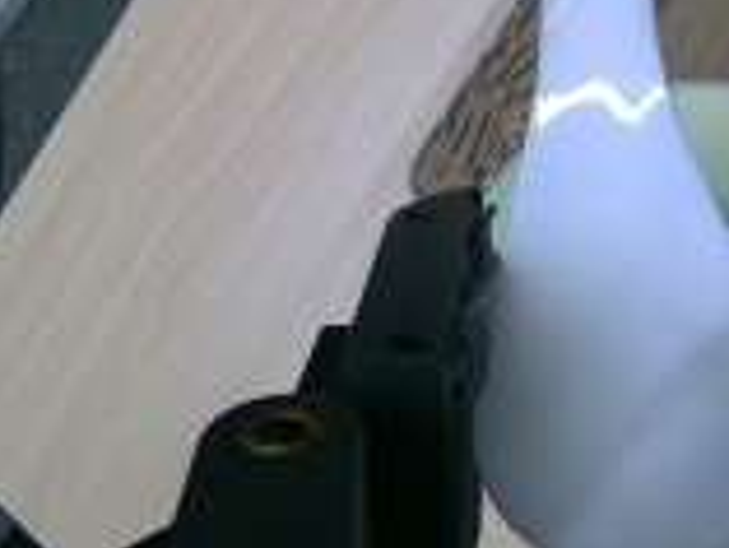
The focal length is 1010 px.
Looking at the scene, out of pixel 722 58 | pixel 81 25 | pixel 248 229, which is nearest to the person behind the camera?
pixel 722 58

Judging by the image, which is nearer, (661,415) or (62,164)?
(661,415)

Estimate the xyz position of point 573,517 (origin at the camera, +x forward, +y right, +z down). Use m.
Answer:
(0.097, 0.020, 0.024)

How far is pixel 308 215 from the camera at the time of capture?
18.91 inches

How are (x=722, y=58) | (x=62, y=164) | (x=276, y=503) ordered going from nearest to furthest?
(x=276, y=503)
(x=722, y=58)
(x=62, y=164)

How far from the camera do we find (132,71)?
51.5 cm

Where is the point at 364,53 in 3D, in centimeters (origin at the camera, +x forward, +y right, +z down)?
(46.5, 0.1, -10.1)

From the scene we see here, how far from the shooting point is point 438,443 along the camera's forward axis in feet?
0.262

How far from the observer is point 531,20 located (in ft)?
1.223

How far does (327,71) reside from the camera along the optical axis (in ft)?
1.554

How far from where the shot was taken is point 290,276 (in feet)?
1.593

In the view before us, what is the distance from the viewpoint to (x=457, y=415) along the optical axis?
83mm

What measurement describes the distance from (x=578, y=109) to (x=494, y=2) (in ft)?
1.142

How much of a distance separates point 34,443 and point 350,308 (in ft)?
0.612

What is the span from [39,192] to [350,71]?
0.586 feet

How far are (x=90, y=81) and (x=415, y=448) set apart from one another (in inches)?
18.84

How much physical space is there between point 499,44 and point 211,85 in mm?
183

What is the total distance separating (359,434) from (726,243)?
0.046 metres

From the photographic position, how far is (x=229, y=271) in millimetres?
498

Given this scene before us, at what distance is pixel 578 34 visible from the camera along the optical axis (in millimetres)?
115

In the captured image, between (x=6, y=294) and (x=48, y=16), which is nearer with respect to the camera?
(x=6, y=294)

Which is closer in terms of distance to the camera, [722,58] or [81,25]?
[722,58]

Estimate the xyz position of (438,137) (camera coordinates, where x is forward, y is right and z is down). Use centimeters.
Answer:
(37.4, 2.8, -5.1)
